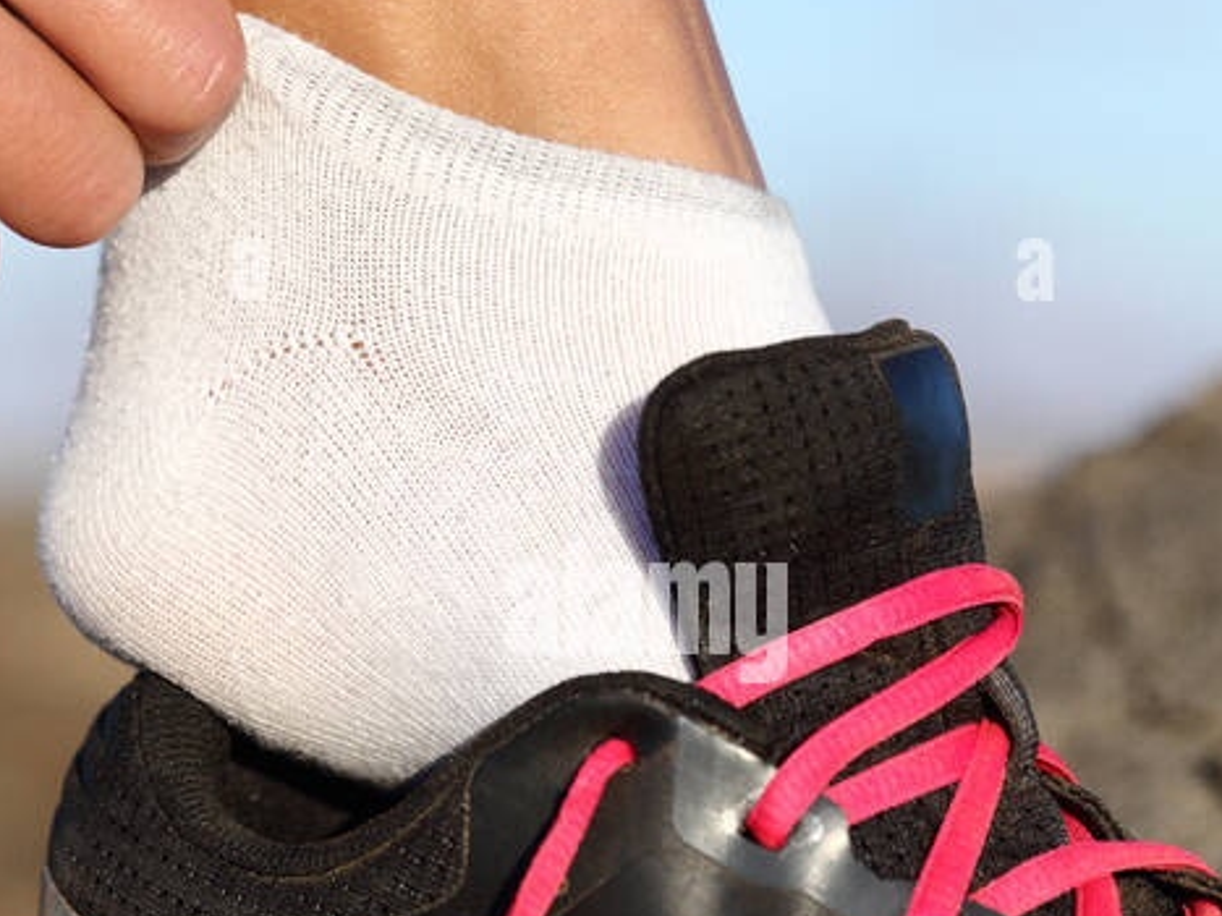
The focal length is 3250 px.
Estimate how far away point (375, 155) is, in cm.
47.6
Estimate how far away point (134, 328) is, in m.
0.49
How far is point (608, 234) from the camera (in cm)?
47.4
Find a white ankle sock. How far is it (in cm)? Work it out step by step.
Position in the image: (393, 412)
Edge pixels: (126, 658), (679, 166)
Size in pixels = √((679 − 126)² + (658 − 166)²) = 740 px
True size ≈ 10.8 cm
Depth = focal length × true size ÷ size in pixels = 3250 × 10.8 ÷ 740 = 47.4 cm
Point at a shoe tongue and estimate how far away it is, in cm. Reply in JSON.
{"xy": [836, 537], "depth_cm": 45.5}
